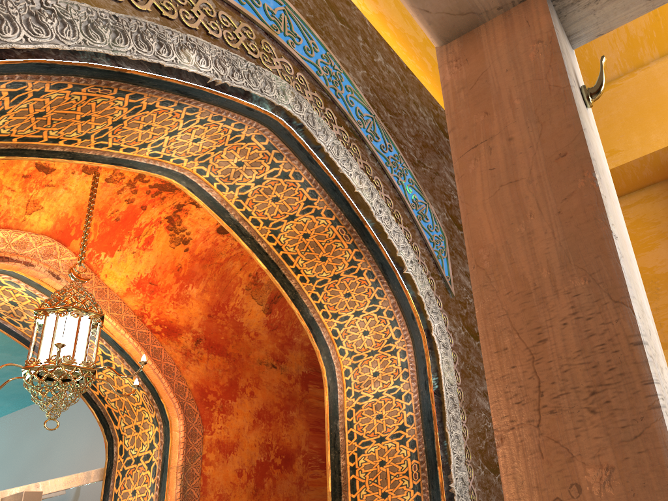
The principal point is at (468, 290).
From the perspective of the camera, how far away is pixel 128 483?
6.05 m

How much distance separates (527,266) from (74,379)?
177 inches

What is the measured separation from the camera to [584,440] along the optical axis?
792 mm

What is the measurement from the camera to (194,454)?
608 centimetres

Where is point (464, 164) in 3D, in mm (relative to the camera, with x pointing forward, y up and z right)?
(1058, 239, -11)

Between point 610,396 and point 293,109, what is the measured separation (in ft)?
12.1

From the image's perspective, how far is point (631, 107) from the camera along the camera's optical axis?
6.99 m

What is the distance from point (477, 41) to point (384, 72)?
16.6 ft

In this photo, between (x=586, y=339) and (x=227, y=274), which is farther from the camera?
(x=227, y=274)

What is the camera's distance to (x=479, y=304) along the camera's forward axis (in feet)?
3.10

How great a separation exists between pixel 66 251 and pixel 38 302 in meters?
0.63

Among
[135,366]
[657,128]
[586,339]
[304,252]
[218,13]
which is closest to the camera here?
[586,339]

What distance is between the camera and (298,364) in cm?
799

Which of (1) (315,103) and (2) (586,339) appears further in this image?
(1) (315,103)

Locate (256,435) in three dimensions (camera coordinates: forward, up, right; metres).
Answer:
(6.95, -1.81, -2.61)

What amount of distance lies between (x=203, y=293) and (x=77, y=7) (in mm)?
4522

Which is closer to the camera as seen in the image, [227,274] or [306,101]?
[306,101]

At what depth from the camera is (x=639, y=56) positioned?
22.9 feet

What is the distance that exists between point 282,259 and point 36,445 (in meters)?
6.25

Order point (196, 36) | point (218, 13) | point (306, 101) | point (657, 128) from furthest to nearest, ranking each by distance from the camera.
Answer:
point (657, 128) → point (306, 101) → point (218, 13) → point (196, 36)

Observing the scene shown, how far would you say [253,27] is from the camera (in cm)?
393

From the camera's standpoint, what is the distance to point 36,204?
509 centimetres

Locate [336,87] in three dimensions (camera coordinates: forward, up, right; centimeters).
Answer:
(470, 172, -114)
